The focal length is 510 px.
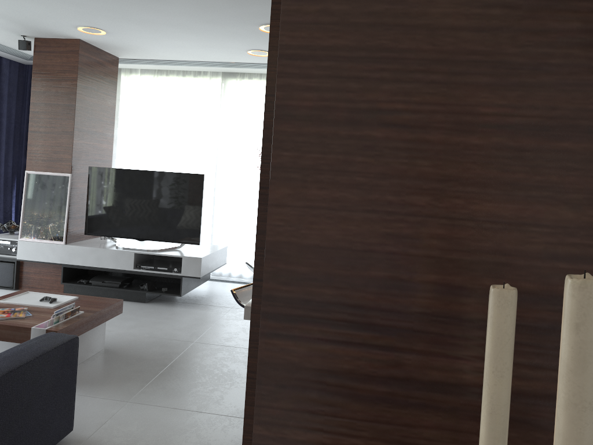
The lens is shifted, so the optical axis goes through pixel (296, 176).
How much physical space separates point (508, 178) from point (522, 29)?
13 cm

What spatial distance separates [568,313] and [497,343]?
7cm

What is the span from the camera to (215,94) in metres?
6.44

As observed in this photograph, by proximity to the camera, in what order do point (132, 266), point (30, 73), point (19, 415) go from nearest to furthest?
point (19, 415) → point (132, 266) → point (30, 73)

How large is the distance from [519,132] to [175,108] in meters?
6.39

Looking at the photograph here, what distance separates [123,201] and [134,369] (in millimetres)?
2191

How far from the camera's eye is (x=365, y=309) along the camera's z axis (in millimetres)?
483

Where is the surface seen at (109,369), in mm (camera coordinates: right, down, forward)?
(-1217, 1254, 3334)

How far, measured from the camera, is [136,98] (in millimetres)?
6600

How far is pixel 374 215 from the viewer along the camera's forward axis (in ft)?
1.58

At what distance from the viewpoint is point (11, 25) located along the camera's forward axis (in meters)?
4.76

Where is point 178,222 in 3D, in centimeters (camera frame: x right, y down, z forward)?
(-117, 46, 508)

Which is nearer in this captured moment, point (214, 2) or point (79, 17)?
point (214, 2)

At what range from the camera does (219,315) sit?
4.73 m

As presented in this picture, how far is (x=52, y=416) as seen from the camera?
231cm

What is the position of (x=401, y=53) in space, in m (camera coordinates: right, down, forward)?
(0.10, -0.12, 0.48)

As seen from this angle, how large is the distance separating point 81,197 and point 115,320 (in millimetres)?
1541

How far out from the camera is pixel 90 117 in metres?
5.37

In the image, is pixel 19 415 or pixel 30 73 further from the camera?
pixel 30 73

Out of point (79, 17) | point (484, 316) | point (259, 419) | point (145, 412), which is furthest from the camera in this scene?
point (79, 17)

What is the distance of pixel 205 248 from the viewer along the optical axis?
17.7ft

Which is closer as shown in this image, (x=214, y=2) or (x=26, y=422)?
(x=26, y=422)

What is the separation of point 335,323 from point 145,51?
5.46 meters
